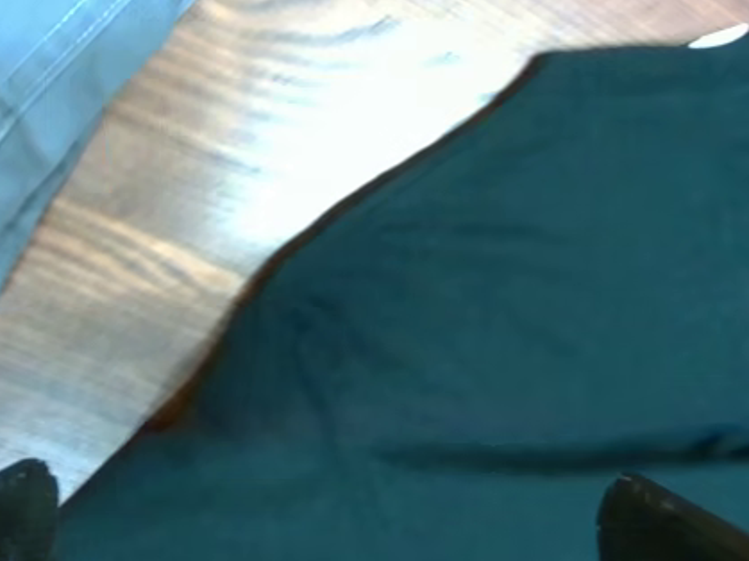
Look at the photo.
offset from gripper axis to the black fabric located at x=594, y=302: right 126 mm / down 57 mm
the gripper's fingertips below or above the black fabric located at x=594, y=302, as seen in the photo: below
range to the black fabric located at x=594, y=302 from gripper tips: 224 mm
